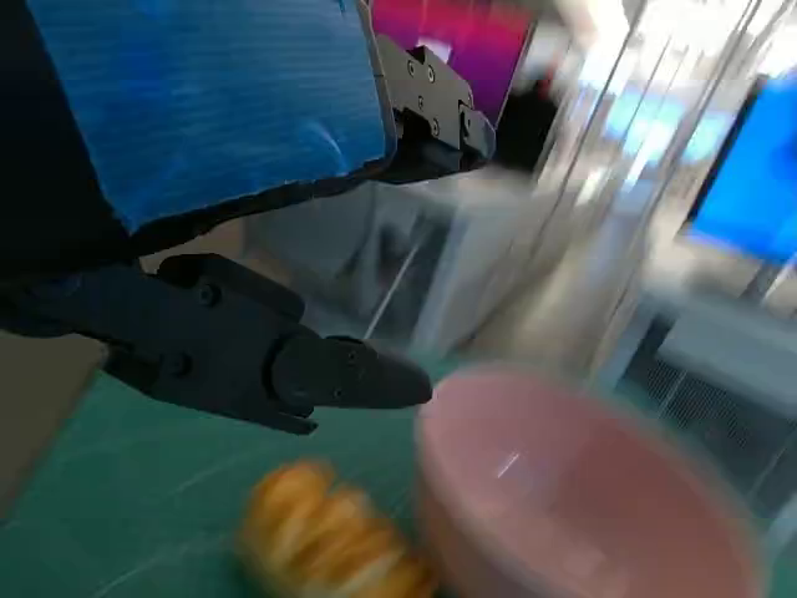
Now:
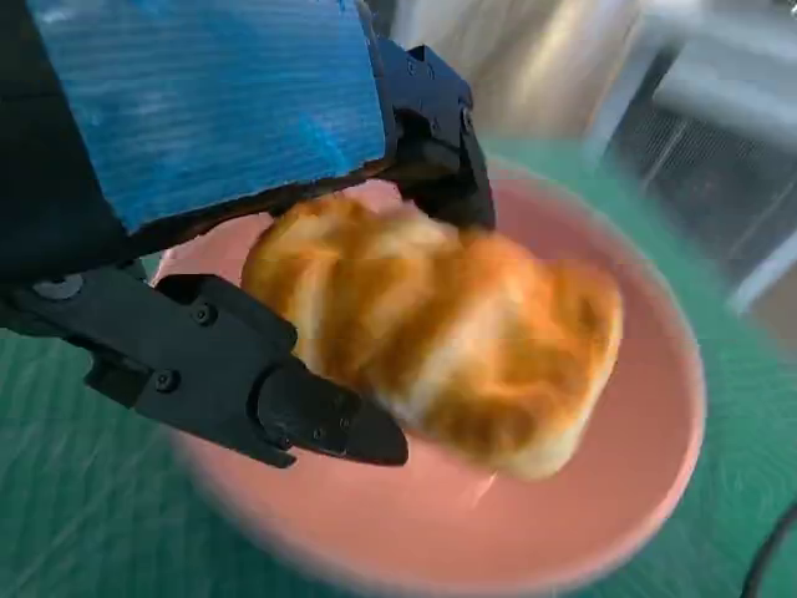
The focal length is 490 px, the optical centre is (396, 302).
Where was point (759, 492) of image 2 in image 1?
out of view
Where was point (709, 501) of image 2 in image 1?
out of view
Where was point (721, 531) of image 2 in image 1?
out of view
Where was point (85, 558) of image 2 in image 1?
out of view
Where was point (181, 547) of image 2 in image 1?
out of view
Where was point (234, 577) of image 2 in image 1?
out of view
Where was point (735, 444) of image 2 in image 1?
out of view
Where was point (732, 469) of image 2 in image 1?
out of view
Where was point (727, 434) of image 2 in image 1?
out of view
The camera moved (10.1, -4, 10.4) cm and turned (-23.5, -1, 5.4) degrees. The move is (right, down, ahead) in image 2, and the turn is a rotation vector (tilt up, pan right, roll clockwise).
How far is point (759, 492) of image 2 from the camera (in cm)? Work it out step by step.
In image 1: out of view, so can't triangulate
Depth ≈ 26.1 cm
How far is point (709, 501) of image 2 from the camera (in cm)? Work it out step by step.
In image 1: out of view, so can't triangulate
Depth ≈ 25.1 cm
